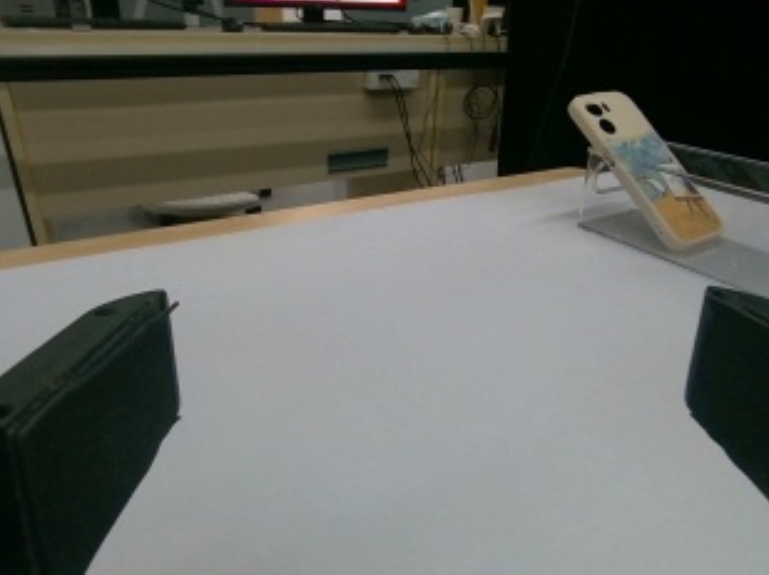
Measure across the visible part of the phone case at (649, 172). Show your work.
Real size ≈ 16.8 cm
Edge pixels: (591, 93), (701, 243)
Apparent size = √((701 - 591)² + (243 - 93)²) = 186 px
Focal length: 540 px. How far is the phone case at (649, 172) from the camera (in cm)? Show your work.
Depth = focal length × real size / apparent size = 540 × 16.8 / 186 = 48.8 cm
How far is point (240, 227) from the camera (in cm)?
54.3
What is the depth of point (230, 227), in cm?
54.2
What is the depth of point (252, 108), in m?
1.471
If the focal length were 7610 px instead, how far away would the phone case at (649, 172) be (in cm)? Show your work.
Depth = focal length × real size / apparent size = 7610 × 16.8 / 186 = 687.4 cm
